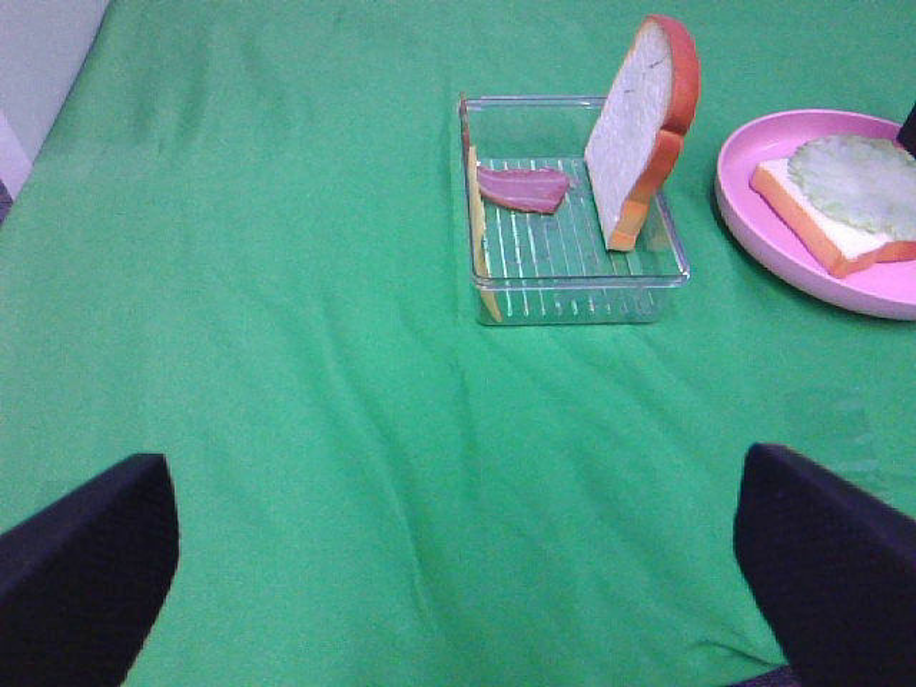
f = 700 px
To grasp the tray near (554, 282), the jaws have to slide right.
The fingertips would come level with the tray near (554, 282) after a forward move of 0.301 meters.
